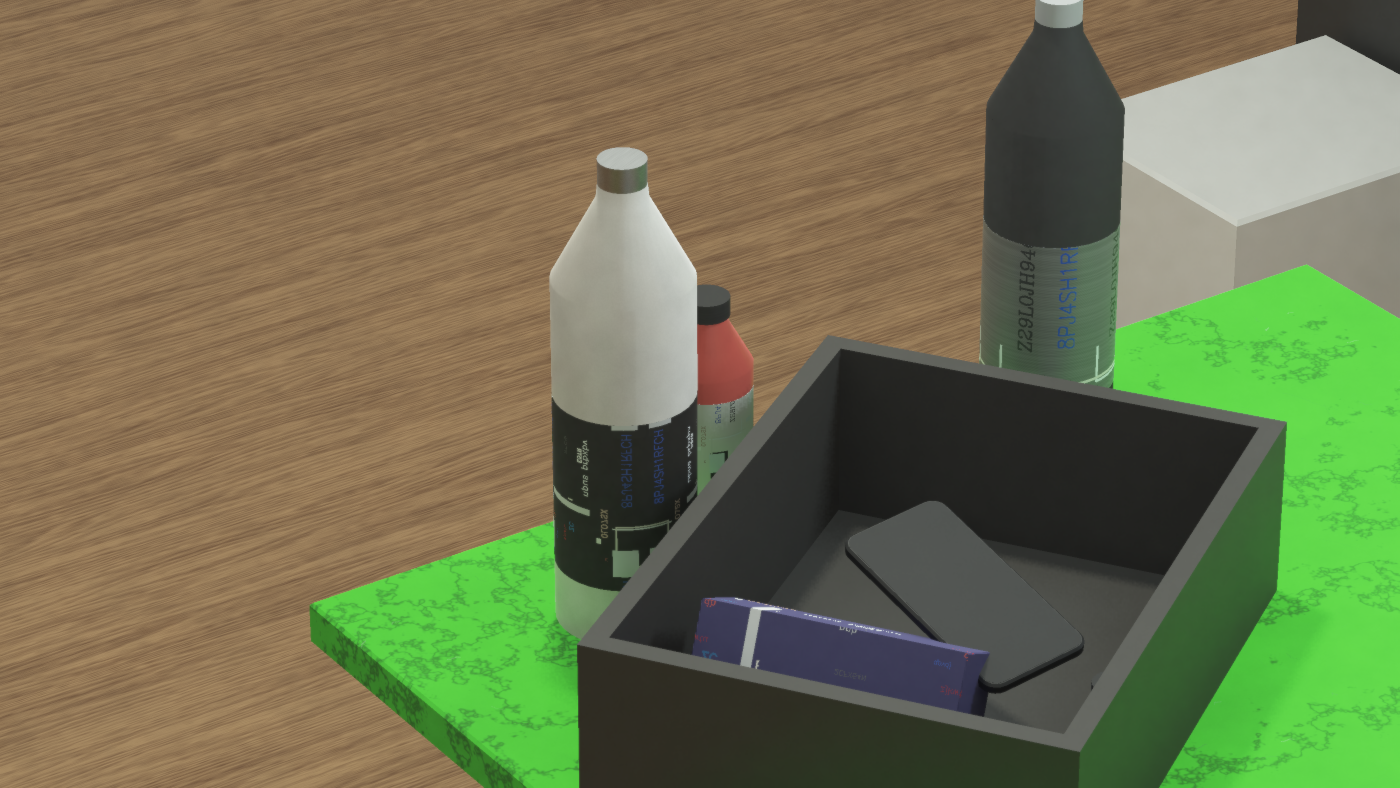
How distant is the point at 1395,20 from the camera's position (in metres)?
4.74

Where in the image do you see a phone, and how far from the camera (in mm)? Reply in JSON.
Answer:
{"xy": [964, 594], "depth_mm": 3043}

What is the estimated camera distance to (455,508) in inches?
179.17

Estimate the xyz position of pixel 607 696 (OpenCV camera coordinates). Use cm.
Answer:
(-5.3, 17.2, 295.5)

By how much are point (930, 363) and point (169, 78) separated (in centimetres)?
221.2

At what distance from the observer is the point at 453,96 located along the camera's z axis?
528.1 centimetres

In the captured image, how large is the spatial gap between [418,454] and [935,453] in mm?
1428

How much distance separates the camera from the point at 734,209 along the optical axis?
505.7 centimetres

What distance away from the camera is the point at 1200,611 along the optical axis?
305.1cm

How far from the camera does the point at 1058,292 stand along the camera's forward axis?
130.47 inches

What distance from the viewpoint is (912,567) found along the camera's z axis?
10.035 feet

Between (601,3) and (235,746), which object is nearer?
(235,746)

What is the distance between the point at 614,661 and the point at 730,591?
21.2 cm

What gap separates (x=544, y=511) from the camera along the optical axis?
4.55 metres

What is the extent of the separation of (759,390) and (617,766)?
1.78 meters

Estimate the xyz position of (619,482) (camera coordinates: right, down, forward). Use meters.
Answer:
(-0.048, 0.053, 3.116)

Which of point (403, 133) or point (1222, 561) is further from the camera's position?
point (403, 133)
